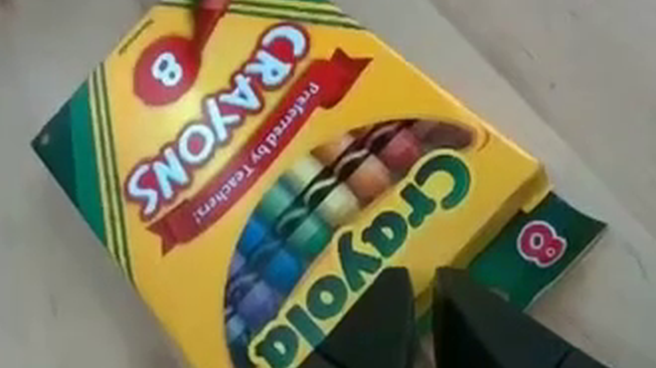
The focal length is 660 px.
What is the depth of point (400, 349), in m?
0.077
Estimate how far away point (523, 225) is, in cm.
11.5
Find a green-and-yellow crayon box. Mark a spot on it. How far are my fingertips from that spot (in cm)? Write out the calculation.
Where the fingertips would meet: pixel (435, 306), depth ≈ 10.9 cm
Green-and-yellow crayon box: pixel (275, 168), depth ≈ 12.8 cm
Forward = object depth − fingertip depth = 12.8 − 10.9 = 1.9 cm
Right of the fingertips ≈ -2.9 cm
Down from the fingertips ≈ -2.4 cm
Straight-line distance = √(forward² + right² + down²) = √(1.9² + (-2.9)² + (-2.4)²) = 4.2 cm
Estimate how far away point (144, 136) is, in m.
0.142
